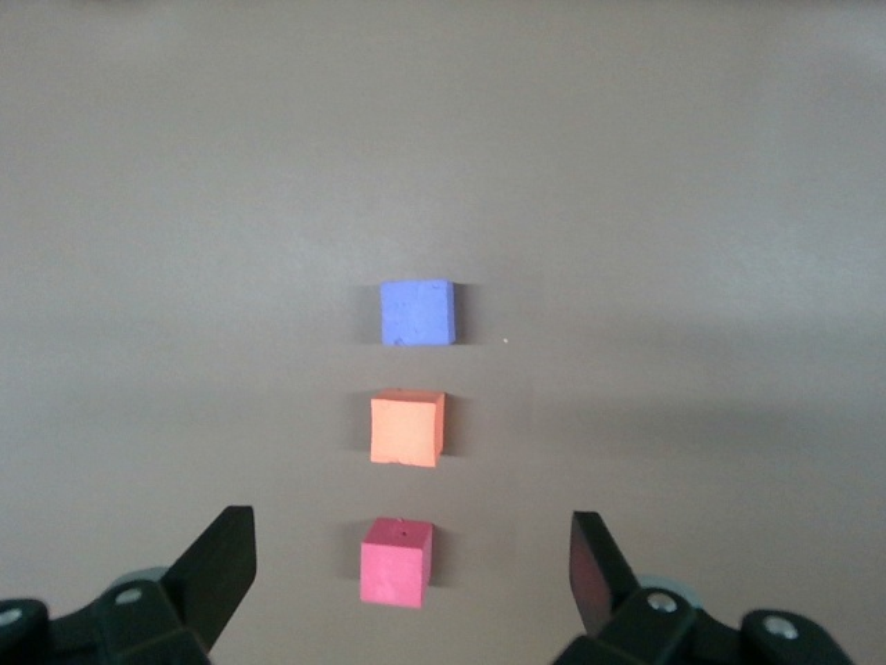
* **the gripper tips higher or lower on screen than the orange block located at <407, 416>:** lower
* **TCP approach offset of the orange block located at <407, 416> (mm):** 327
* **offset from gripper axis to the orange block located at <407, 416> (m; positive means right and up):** -0.027, -0.038
